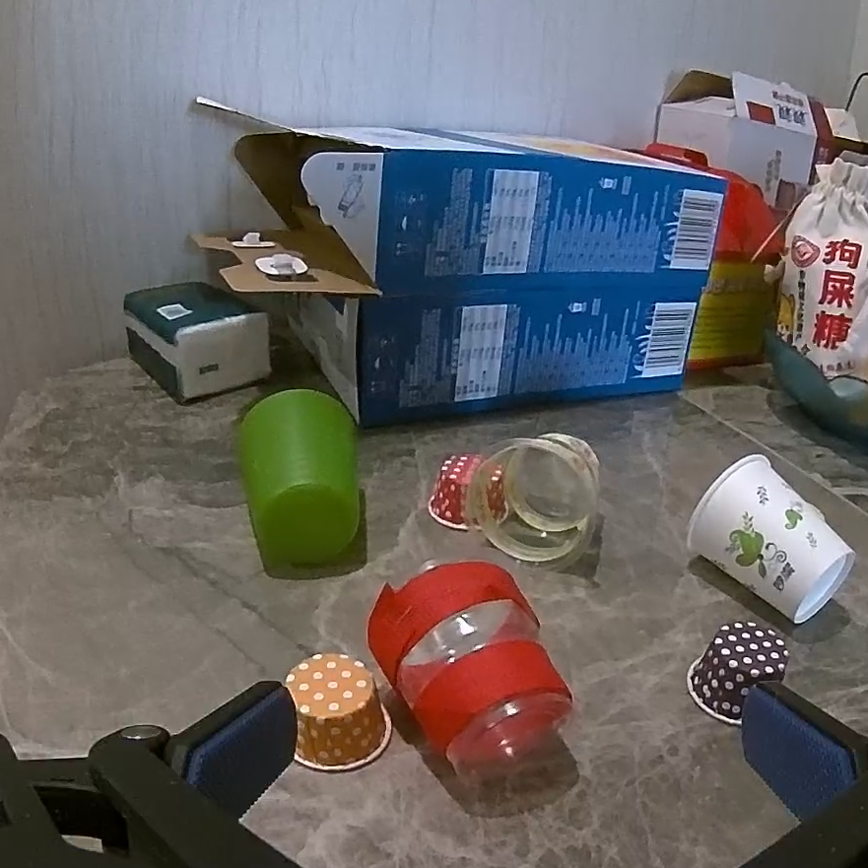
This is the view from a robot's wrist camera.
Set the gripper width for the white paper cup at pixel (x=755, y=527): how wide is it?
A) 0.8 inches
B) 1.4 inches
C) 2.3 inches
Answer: C)
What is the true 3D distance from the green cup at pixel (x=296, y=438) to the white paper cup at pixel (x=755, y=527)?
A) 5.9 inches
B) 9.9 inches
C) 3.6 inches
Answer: B)
